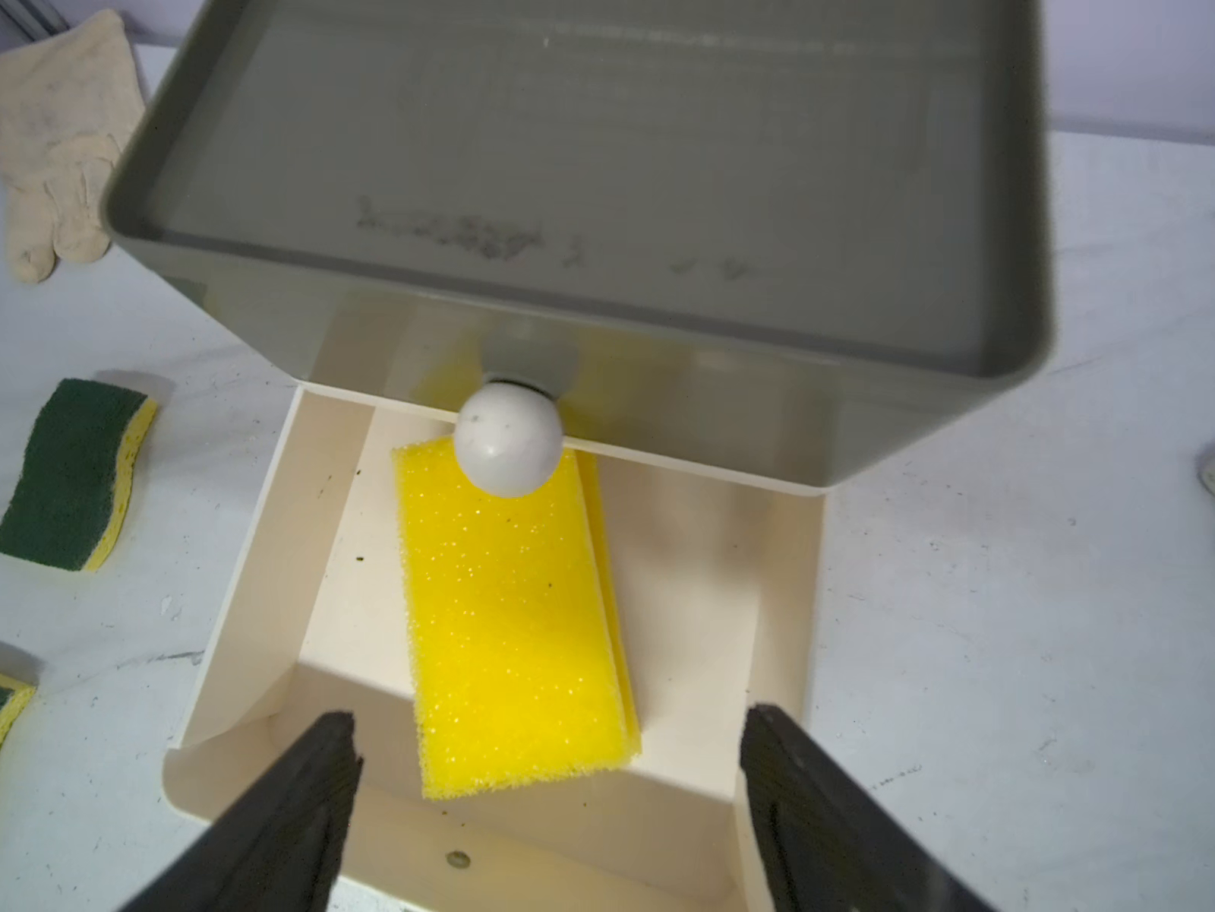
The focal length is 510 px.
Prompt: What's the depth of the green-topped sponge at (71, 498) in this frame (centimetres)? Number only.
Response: 32.0

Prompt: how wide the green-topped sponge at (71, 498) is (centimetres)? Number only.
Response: 7.2

